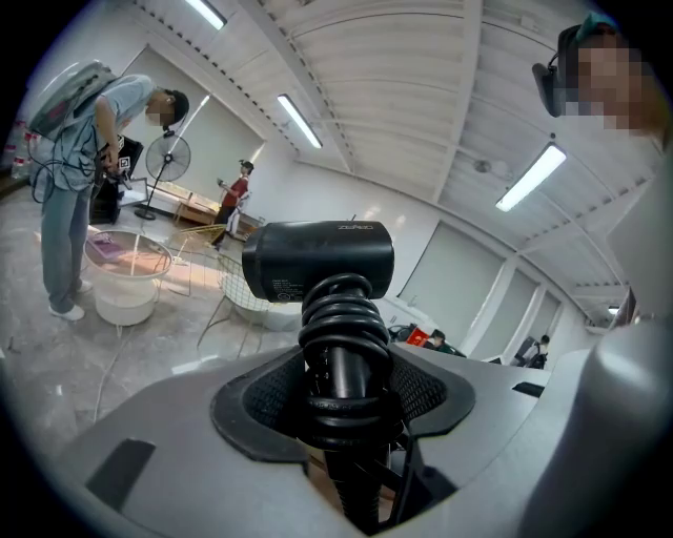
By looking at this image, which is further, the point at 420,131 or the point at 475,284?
the point at 475,284

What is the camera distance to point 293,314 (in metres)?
1.46

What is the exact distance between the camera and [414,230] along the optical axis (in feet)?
9.71

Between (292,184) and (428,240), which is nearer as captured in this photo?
(428,240)

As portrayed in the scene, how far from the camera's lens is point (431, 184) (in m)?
2.50

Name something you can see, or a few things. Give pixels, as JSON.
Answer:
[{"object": "cord", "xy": [339, 315]}]

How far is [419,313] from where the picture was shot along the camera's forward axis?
2613mm

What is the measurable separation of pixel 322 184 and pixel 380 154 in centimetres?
162.8

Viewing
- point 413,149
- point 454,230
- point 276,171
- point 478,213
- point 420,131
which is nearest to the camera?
point 420,131

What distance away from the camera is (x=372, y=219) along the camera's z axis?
3.21 metres

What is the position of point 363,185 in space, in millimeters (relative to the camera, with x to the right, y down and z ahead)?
(475, -1856, 3318)

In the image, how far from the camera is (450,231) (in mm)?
2777

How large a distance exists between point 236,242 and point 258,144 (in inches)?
96.34

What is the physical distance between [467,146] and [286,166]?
4.20 meters

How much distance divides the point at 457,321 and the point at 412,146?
318.0 cm

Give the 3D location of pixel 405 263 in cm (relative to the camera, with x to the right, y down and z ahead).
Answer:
(123.0, -9.5, 297.7)

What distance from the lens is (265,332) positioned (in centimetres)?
139.0

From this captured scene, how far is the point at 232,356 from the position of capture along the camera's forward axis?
95.4 cm
